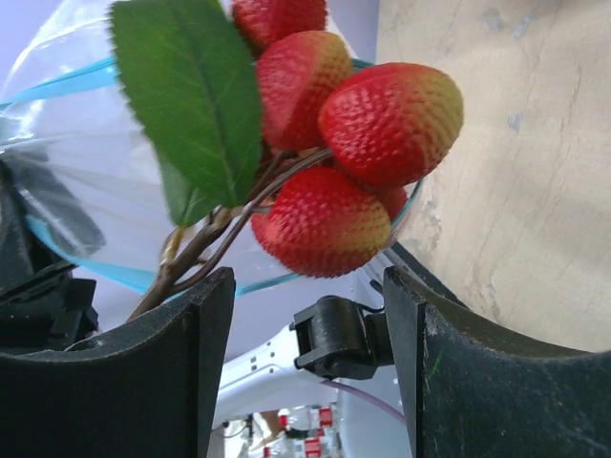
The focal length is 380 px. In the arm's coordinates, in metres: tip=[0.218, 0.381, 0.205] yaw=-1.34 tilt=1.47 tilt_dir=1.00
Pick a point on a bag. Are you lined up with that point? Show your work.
Bag: pixel (77, 153)
Spot straight below the gripper: right of the picture
Error right in the picture: about -0.038 m
Error up in the picture: about 0.051 m
Picture right, in the arm's axes = (cos(yaw), sin(yaw)) = (cos(-1.34), sin(-1.34)) = (0.229, -0.973)
Picture up, in the arm's axes = (-sin(yaw), cos(yaw)) = (0.973, 0.229)
Move = error right * picture right + error up * picture up = -0.038 * (0.229, -0.973) + 0.051 * (0.973, 0.229) = (0.041, 0.049) m
New position = tip + move = (0.218, 0.381) + (0.041, 0.049) = (0.259, 0.430) m
Length of the move = sqrt(0.041^2 + 0.049^2) = 0.064 m
Lined up (within 0.02 m)? 0.064 >= 0.02, so no
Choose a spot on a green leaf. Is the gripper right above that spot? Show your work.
Green leaf: pixel (183, 57)
Spot straight below the gripper: right of the picture
Error right in the picture: about 0.025 m (as if seen from straight overhead; perspective puts the point's pixel left of the landing spot)
Error up in the picture: about 0.072 m
Picture right, in the arm's axes = (cos(yaw), sin(yaw)) = (cos(-1.34), sin(-1.34)) = (0.229, -0.973)
Picture up, in the arm's axes = (-sin(yaw), cos(yaw)) = (0.973, 0.229)
Move = error right * picture right + error up * picture up = 0.025 * (0.229, -0.973) + 0.072 * (0.973, 0.229) = (0.076, -0.008) m
New position = tip + move = (0.218, 0.381) + (0.076, -0.008) = (0.294, 0.373) m
Length of the move = sqrt(0.076^2 + (-0.008)^2) = 0.076 m
Lined up (within 0.02 m)? 0.076 >= 0.02, so no
